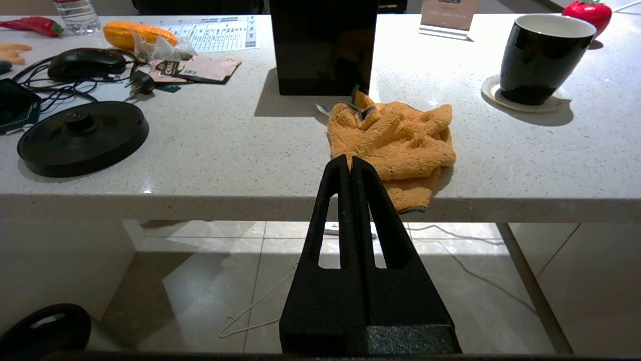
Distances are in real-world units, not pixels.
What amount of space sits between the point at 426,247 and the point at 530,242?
1.239 feet

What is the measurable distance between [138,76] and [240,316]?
0.967m

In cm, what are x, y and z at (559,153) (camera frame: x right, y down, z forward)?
(28.0, -3.2, 38.2)

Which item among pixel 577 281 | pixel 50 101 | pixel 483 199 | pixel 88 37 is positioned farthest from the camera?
pixel 577 281

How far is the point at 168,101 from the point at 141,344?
1009mm

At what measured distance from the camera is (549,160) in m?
0.375

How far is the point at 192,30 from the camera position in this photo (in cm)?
70.4

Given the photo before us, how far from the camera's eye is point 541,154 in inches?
15.01

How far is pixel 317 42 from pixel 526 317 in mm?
1192

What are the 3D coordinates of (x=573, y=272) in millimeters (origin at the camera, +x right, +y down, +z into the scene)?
(767, 277, 987)

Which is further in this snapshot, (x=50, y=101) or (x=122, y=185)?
(x=50, y=101)

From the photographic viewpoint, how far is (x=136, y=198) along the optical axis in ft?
1.106

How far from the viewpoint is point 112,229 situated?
1278 mm

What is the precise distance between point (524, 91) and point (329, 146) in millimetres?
287

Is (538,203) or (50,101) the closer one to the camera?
(538,203)

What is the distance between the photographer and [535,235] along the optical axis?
1.196 m

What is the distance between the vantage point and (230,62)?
1.887ft

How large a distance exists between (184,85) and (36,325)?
75.7 cm

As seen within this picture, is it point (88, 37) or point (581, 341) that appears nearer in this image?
point (88, 37)

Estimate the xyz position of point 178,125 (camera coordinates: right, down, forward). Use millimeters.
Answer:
(-189, -74, 432)

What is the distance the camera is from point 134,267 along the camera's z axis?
4.420ft

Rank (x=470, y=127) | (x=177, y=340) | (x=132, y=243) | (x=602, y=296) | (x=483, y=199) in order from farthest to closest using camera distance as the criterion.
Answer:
1. (x=132, y=243)
2. (x=177, y=340)
3. (x=602, y=296)
4. (x=470, y=127)
5. (x=483, y=199)

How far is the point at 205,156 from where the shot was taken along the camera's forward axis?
0.381 metres
